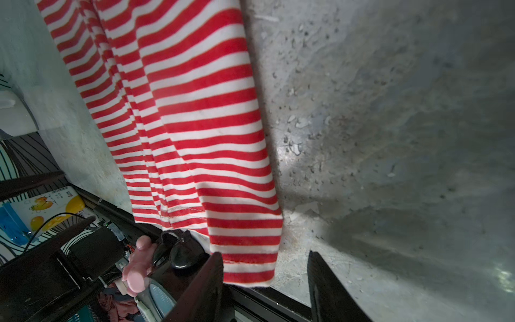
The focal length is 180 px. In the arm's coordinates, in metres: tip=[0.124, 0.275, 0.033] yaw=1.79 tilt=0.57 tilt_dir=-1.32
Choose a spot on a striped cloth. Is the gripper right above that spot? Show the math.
Striped cloth: pixel (156, 57)
Spot straight below the gripper: (280, 232)
Gap right in the image ≈ -0.075 m
Gap up in the image ≈ 0.088 m
Image right, in the arm's axes = (cos(yaw), sin(yaw)) = (cos(1.79), sin(1.79)) = (-0.217, 0.976)
Image up, in the arm's axes = (-sin(yaw), cos(yaw)) = (-0.976, -0.217)
Move = gap right × image right + gap up × image up = -0.075 × (-0.217, 0.976) + 0.088 × (-0.976, -0.217) = (-0.070, -0.092) m
Goal = tip + move = (0.124, 0.275) + (-0.070, -0.092) = (0.054, 0.183) m
Distance to move = √((-0.070)² + (-0.092)²) = 0.116 m
Lined up (within 0.02 m)? 0.116 ≥ 0.02, so no
